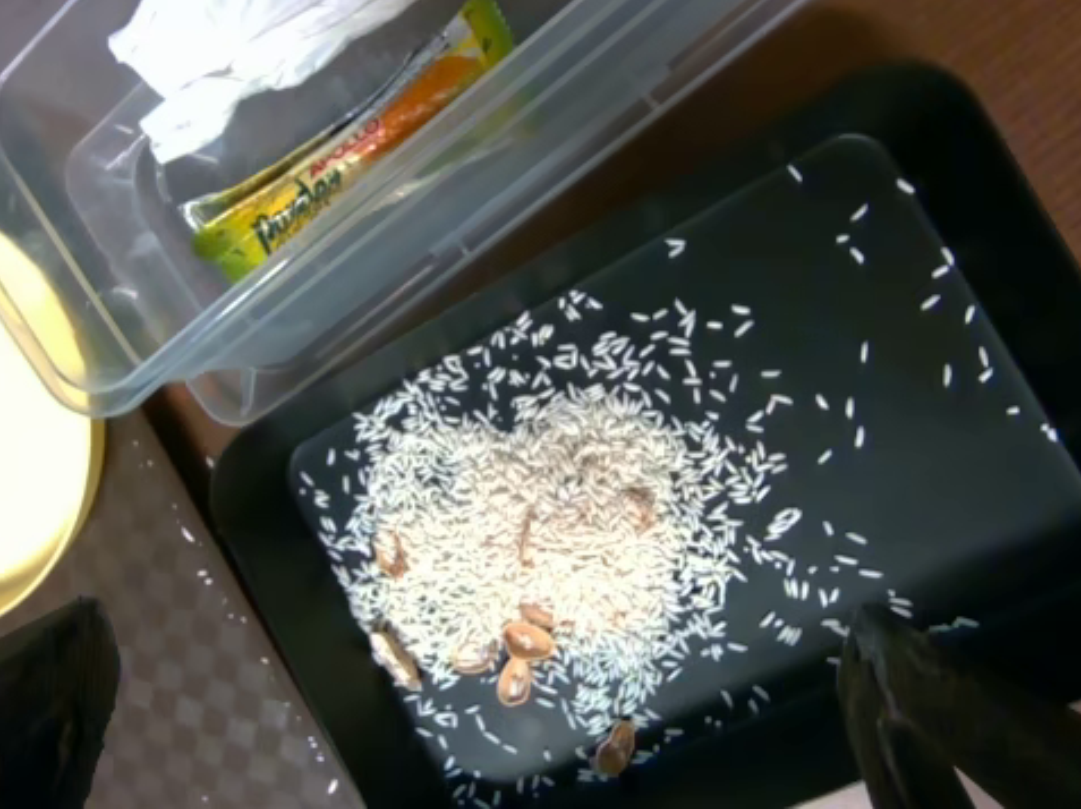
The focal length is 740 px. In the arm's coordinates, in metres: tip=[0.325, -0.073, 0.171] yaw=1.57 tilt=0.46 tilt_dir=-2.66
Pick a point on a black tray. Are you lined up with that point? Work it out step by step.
Black tray: at (1073, 590)
Spot straight below the gripper: (580, 483)
Error right in the picture ≈ 0.157 m
Error up in the picture ≈ -0.030 m
Picture right, in the arm's axes = (cos(yaw), sin(yaw)) = (cos(1.57), sin(1.57)) = (0.001, 1.000)
Picture up, in the arm's axes = (-sin(yaw), cos(yaw)) = (-1.000, 0.001)
Move = error right * picture right + error up * picture up = 0.157 * (0.001, 1.000) + (-0.030) * (-1.000, 0.001) = (0.030, 0.157) m
Target = tip + move = (0.325, -0.073) + (0.030, 0.157) = (0.355, 0.084) m
Distance to move = sqrt(0.030^2 + 0.157^2) = 0.160 m
Lined up (within 0.02 m)? 0.160 >= 0.02, so no
